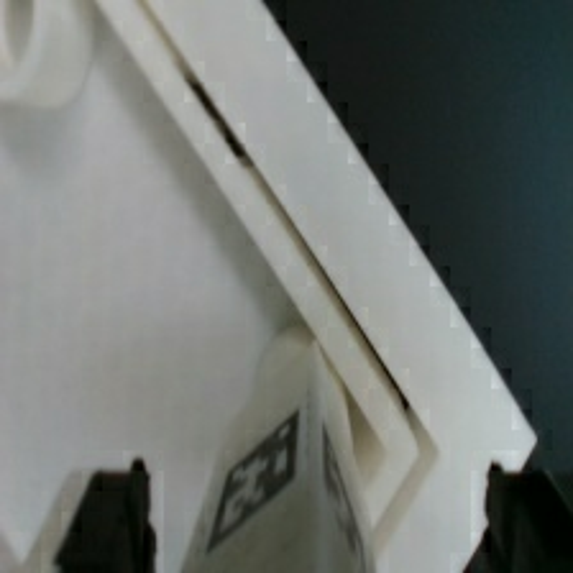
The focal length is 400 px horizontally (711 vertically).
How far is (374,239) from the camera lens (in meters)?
0.112

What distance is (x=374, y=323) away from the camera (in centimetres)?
11.4

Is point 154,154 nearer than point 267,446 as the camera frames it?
No

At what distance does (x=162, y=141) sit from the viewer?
0.445 feet

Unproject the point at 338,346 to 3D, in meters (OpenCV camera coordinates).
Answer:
(0.014, 0.010, 0.116)

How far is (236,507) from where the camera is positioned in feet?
0.265

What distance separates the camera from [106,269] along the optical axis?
141mm

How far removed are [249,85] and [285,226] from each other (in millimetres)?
24

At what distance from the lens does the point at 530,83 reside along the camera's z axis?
0.427 ft

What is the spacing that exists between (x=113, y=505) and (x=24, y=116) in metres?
0.103

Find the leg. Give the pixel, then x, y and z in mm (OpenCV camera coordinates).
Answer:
[269, 482], at (-4, 22, 79)

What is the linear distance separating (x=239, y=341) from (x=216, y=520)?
60 mm

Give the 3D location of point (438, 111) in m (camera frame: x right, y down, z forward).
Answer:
(0.048, -0.031, 0.133)

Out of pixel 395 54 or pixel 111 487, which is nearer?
pixel 111 487

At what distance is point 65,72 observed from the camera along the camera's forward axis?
128mm

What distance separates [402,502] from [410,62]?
7.8cm

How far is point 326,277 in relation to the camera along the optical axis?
11.8 cm
